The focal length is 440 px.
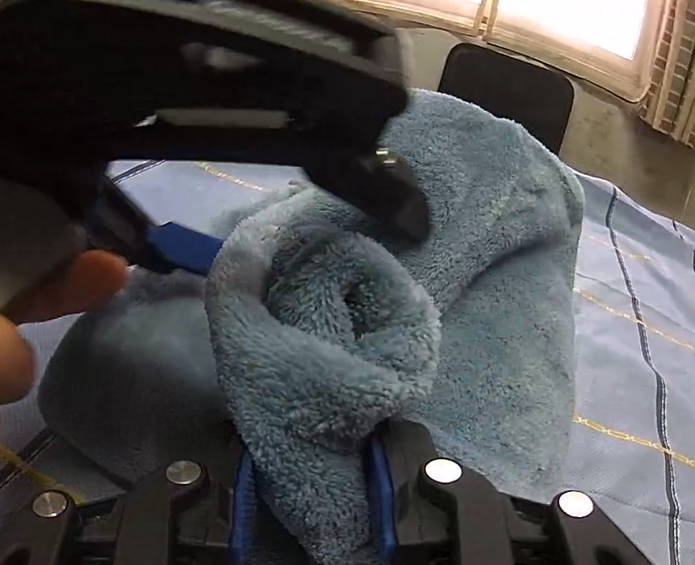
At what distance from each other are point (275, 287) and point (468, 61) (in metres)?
1.389

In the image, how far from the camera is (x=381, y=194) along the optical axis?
0.111 meters

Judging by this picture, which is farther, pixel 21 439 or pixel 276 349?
pixel 21 439

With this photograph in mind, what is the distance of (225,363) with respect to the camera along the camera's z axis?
0.096 meters

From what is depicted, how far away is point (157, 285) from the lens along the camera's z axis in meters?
0.195

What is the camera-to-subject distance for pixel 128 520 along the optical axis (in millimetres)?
60

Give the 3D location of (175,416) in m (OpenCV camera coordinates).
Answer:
(-0.064, 0.051, 0.152)

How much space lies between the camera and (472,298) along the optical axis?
141 millimetres

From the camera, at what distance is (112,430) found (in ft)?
0.500

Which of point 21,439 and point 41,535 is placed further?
point 21,439

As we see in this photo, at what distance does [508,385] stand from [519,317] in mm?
25

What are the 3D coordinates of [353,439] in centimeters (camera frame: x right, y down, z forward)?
(0.2, 3.3, 9.1)

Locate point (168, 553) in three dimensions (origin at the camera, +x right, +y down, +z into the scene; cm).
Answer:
(-2.7, 4.3, 5.5)

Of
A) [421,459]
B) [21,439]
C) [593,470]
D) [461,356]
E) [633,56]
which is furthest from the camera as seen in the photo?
[633,56]

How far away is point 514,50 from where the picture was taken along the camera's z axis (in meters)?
1.186

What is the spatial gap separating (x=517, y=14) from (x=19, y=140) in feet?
4.921

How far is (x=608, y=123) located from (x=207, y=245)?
1.443 meters

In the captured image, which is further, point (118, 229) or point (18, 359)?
point (118, 229)

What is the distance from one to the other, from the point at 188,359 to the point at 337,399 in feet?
0.326

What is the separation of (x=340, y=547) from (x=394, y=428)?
0.032 meters

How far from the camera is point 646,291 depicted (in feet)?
1.308

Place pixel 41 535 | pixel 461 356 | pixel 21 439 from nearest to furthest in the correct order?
1. pixel 41 535
2. pixel 461 356
3. pixel 21 439

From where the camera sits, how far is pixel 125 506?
0.064m
